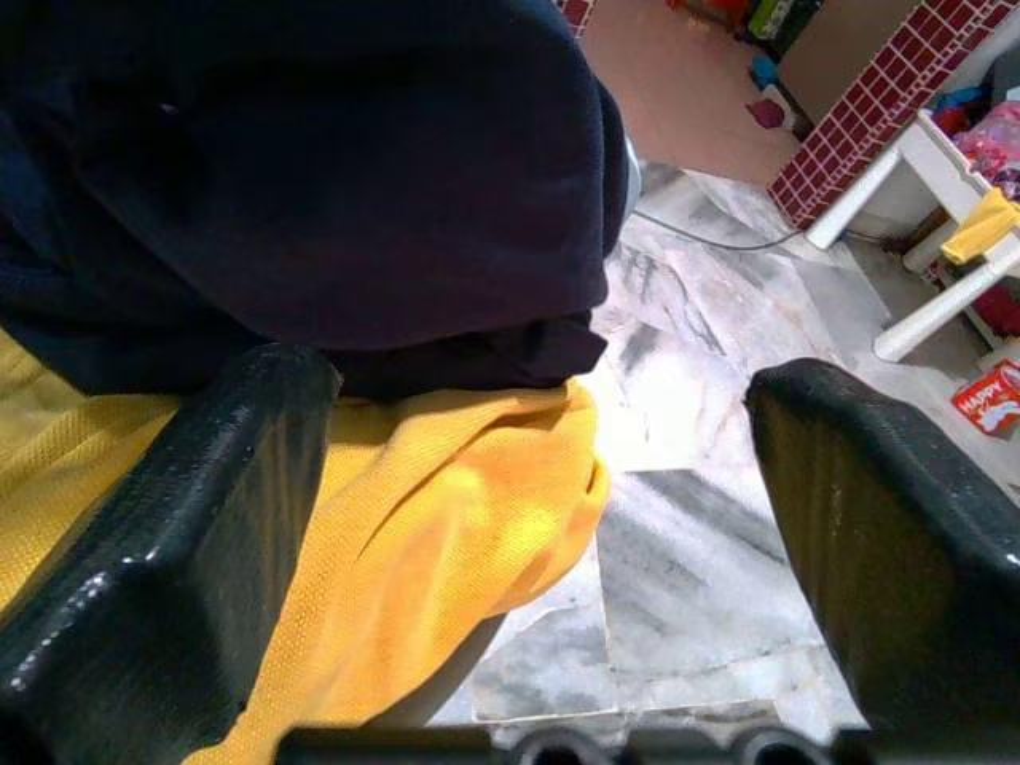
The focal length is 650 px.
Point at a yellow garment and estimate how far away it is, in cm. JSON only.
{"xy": [993, 219], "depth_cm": 135.4}
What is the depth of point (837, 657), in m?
0.082
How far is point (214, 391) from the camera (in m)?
0.078
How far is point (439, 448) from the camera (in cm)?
17.3
